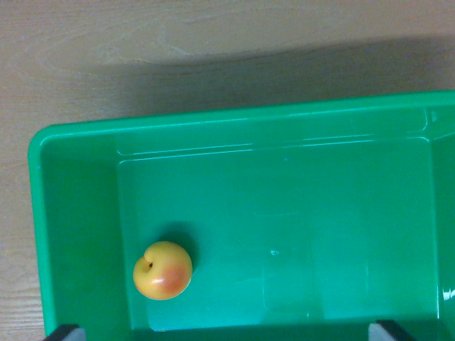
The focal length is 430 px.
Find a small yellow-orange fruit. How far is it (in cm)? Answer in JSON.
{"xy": [163, 270], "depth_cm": 44.0}
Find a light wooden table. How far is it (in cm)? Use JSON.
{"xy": [143, 42], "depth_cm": 48.3}
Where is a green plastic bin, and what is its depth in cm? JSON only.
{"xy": [212, 121], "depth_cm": 35.4}
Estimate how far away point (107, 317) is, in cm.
45.9
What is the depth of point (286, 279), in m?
0.485
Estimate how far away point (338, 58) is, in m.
0.468
